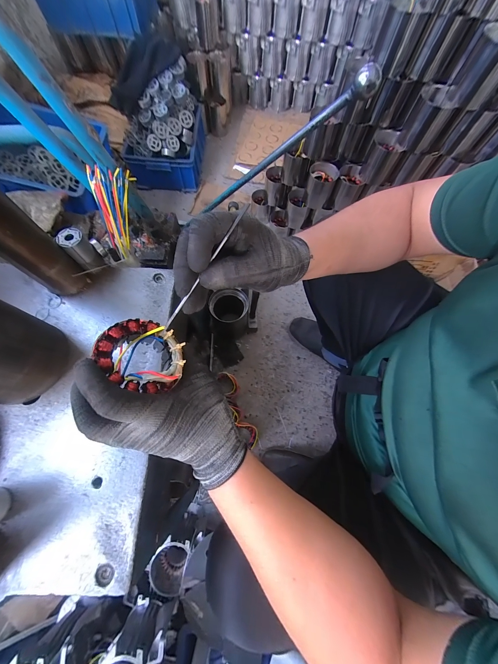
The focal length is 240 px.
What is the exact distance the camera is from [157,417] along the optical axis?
0.210 metres

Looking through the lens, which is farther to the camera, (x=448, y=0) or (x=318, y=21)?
(x=318, y=21)

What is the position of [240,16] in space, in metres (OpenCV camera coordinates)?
(-0.041, -1.471, 1.117)

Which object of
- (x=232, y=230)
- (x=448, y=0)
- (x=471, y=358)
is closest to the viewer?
(x=232, y=230)

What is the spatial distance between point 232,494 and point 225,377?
0.552 meters

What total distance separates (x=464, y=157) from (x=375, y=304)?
58.1 centimetres

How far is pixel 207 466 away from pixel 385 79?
37.11 inches

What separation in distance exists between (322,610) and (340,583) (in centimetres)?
2.6

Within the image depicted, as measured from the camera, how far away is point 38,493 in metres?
0.320

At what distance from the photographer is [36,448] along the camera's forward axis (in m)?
0.338

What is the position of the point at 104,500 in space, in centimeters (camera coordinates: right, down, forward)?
(-19.2, 22.4, 31.8)

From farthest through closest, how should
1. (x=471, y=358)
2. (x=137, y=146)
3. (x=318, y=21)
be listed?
(x=318, y=21)
(x=137, y=146)
(x=471, y=358)

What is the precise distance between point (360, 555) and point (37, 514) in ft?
1.307

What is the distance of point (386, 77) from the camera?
60.8cm

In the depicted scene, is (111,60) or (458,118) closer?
(458,118)

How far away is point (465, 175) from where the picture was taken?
28.9 centimetres

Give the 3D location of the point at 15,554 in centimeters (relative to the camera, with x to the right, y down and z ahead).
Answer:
(-28.9, 27.7, 29.8)

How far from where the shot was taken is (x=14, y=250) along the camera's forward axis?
32.3cm

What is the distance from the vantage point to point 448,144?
25.02 inches

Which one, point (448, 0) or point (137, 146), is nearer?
point (448, 0)

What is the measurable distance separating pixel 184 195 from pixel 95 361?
44.28 inches

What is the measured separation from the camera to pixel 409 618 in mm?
224

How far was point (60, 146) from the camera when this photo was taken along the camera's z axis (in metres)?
0.383
